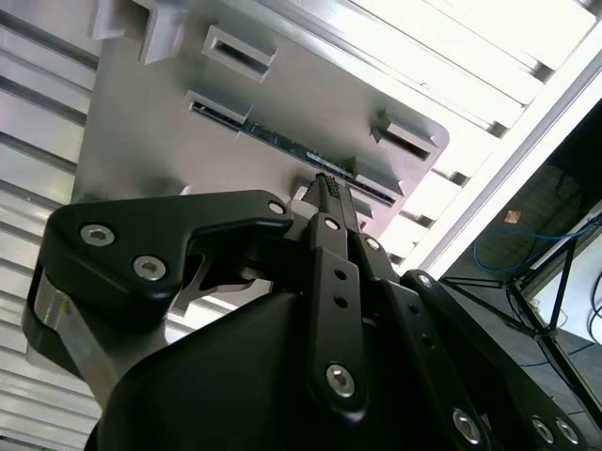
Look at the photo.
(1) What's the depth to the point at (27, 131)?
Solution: Approx. 254 millimetres
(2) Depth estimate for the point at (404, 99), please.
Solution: Approx. 232 millimetres
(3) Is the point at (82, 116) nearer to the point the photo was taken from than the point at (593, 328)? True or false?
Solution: True
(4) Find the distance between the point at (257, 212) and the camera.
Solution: Approx. 110 millimetres
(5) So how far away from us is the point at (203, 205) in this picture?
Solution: Approx. 102 millimetres
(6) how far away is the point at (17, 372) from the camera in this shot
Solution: Approx. 391 millimetres
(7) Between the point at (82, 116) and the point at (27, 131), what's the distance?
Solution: Approx. 43 millimetres
